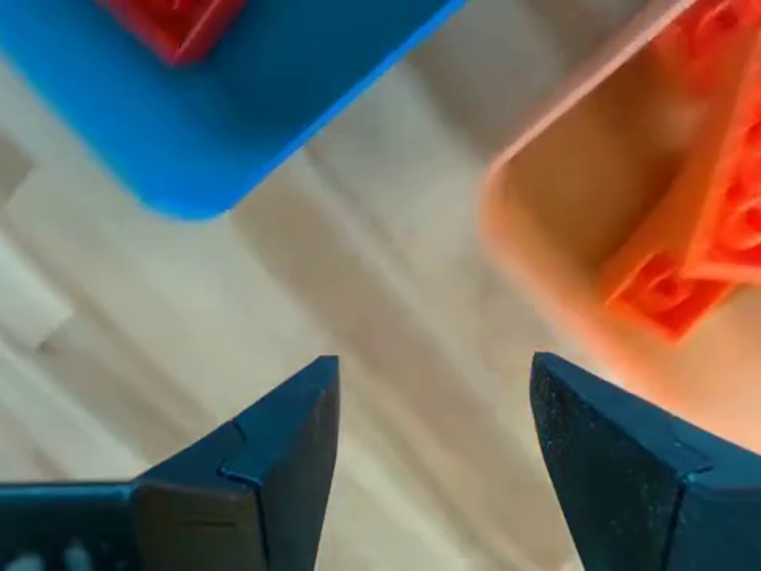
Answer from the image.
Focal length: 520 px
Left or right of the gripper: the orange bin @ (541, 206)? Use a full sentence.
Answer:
With respect to the fingers, the orange bin @ (541, 206) is located on the right.
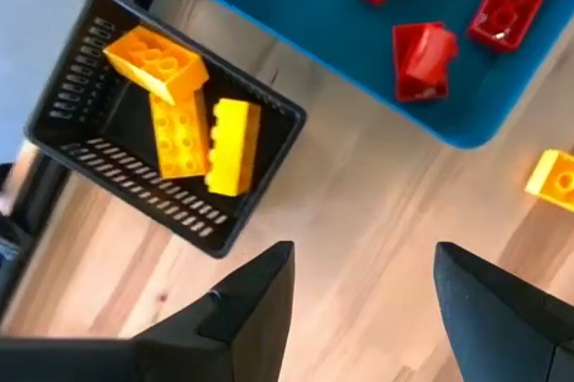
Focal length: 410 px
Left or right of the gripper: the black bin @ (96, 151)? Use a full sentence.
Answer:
With respect to the fingers, the black bin @ (96, 151) is located on the left.
